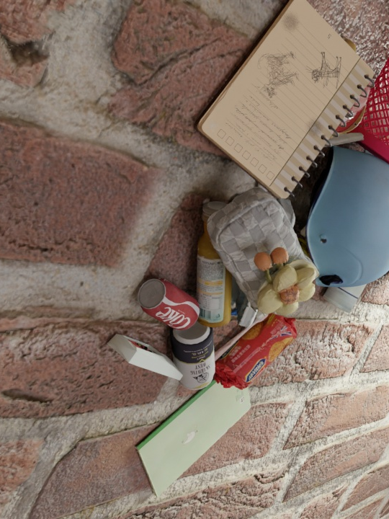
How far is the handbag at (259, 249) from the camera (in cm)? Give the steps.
Opposite edges: (239, 194), (290, 317)
Actual size ≈ 18.2 cm
Size in the image = √((290 − 239)² + (317 − 194)²) = 133 px
Focal length ≈ 660 px
Depth = focal length × actual size / size in the image = 660 × 18.2 / 133 = 90.3 cm
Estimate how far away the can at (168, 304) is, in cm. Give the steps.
Opposite edges: (139, 287), (197, 319)
Actual size ≈ 9.4 cm
Size in the image = √((197 − 139)² + (319 − 287)²) = 66 px
Depth = focal length × actual size / size in the image = 660 × 9.4 / 66 = 94.0 cm
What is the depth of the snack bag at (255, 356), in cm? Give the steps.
Opposite edges: (292, 318), (224, 387)
Actual size ≈ 17.3 cm
Size in the image = √((292 − 224)² + (387 − 318)²) = 97 px
Depth = focal length × actual size / size in the image = 660 × 17.3 / 97 = 117.7 cm
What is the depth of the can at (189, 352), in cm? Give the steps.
Opposite edges: (191, 326), (200, 389)
Actual size ≈ 10.0 cm
Size in the image = √((200 − 191)² + (389 − 326)²) = 64 px
Depth = focal length × actual size / size in the image = 660 × 10.0 / 64 = 103.1 cm
